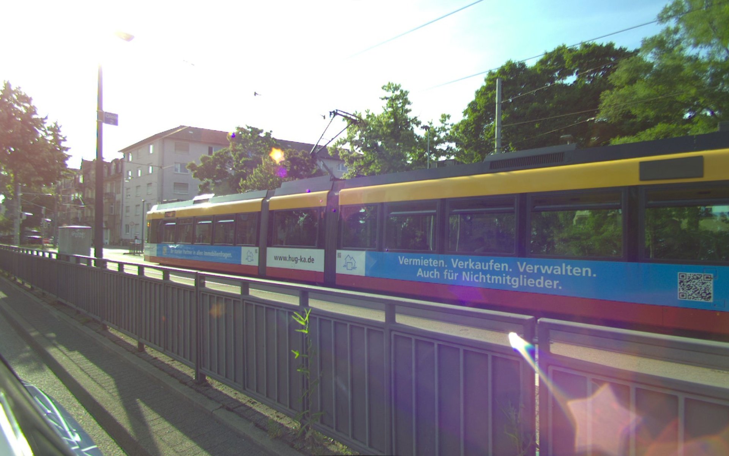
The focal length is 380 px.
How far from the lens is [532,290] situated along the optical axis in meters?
7.28

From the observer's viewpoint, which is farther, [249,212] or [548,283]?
[249,212]

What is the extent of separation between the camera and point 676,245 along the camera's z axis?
19.7 feet

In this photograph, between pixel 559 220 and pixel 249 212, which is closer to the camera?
pixel 559 220

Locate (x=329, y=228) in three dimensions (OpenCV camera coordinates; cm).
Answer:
(-86, 4, 1119)

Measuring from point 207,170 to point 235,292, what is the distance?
27.8 m

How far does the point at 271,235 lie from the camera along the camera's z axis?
13022 millimetres

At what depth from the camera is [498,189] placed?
310 inches

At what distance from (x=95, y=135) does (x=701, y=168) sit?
935cm

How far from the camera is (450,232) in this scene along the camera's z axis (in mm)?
8517

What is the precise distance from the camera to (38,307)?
7.27 metres

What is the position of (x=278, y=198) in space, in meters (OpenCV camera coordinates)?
(-2.77, -0.93, 12.95)

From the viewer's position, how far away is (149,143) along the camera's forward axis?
56391 mm

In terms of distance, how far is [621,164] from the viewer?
6.44 m

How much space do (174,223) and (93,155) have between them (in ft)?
59.7

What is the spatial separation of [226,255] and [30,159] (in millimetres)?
7013

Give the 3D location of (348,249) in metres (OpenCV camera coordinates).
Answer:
(-0.29, 0.60, 10.59)

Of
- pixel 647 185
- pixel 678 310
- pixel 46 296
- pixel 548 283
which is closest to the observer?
pixel 678 310

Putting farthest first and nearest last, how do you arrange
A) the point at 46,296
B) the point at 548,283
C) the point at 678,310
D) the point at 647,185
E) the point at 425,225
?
the point at 425,225 → the point at 46,296 → the point at 548,283 → the point at 647,185 → the point at 678,310

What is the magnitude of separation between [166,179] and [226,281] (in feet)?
155

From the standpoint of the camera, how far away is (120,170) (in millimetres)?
65625

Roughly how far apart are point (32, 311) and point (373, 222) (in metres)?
9.27

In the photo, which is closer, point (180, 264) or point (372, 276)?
point (372, 276)
